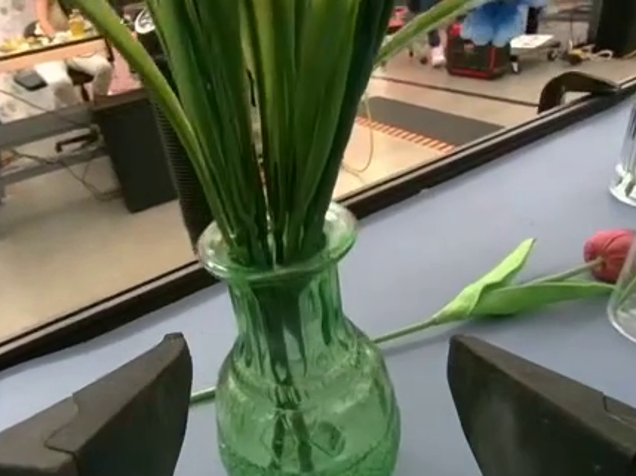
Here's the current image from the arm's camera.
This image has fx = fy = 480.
After a 5 inches push forward along its pointing axis, is the end effector still shy of the red tulip seen at <608, 245>? -> yep
After a 3.2 inches push forward along its pointing axis, is the end effector still shy of the green vase? -> nope
Do we move right or left to line up with the red tulip seen at <608, 245>? -> right
